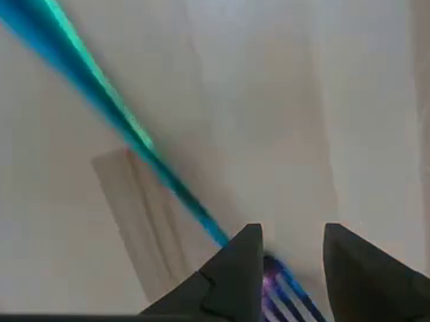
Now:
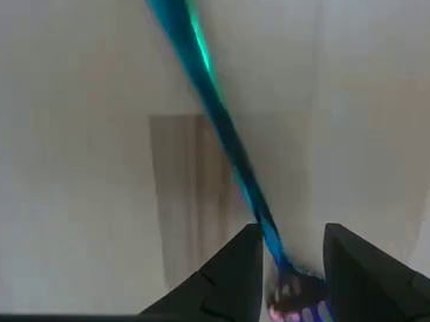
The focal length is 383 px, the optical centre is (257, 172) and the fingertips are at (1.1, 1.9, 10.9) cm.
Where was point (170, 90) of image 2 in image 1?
[95, 132]
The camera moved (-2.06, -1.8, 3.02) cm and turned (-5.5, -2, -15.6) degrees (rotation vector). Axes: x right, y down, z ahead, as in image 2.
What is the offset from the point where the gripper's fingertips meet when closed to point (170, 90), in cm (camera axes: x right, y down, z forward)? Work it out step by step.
Same point in image 1: (95, 132)
Lens distortion: small
Corrected for the turn = (95, 132) rotated by (5.5, 2, 15.6) degrees = (129, 55)
Disparity in x = 129 - 170 = -41 px
Pixels from centre = 129 - 257 = -128 px
Depth = (focal length * move right - pixels from centre * move ahead) / disparity = (383 * (-2.06) - (-128) * 3.02) / (-41) = (-788.98 - (-386.56)) / (-41) = -402.42 / (-41) = 9.8 cm
Right of the camera = (x - centre x) * depth / focal length = (170 - 257) * 9.8 / 383 = -2.2 cm
Down from the camera = (y - centre y) * depth / focal length = (90 - 172) * 9.8 / 383 = -2.1 cm
From the fingertips = (right, down, depth) - fingertips = (-2.2, -2.1, 9.8) - (1.1, 1.9, 10.9) = (-3.3, -4.0, -1.1) cm
Would closing now pinch that exact spot? no
